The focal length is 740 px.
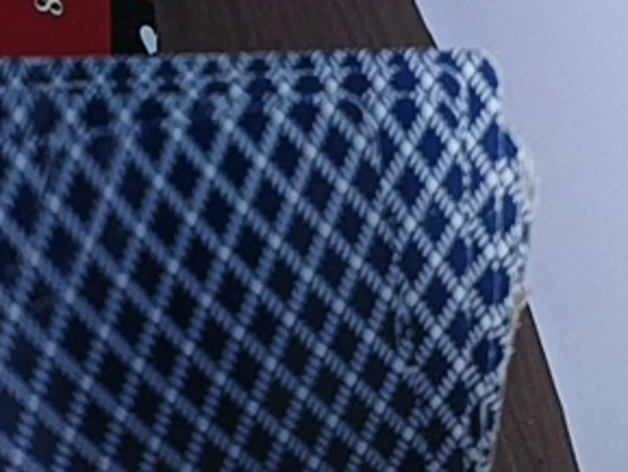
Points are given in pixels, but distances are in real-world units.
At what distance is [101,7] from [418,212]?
303 millimetres

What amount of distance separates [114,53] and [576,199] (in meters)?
0.335

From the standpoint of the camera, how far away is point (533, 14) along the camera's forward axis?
1.608ft

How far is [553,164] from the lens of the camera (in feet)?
1.656

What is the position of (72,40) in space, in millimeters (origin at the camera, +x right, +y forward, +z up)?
(-107, 308, 86)

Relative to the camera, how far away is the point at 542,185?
20.21 inches

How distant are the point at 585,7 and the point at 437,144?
46.5 cm

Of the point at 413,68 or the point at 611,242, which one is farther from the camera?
the point at 611,242

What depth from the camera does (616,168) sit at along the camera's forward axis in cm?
47.7

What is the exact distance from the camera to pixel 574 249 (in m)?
0.508

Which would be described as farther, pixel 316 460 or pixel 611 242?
pixel 611 242

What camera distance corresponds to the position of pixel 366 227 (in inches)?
2.30

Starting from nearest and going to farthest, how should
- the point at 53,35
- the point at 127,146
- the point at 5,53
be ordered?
the point at 127,146, the point at 5,53, the point at 53,35

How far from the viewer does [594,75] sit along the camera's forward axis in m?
0.473

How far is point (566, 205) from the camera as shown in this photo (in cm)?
50.5

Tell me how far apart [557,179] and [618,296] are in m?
0.094

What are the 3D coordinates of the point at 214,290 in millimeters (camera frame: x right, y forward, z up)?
(-7, 53, -4)

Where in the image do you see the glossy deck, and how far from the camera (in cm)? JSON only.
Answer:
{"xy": [74, 366], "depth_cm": 4.8}
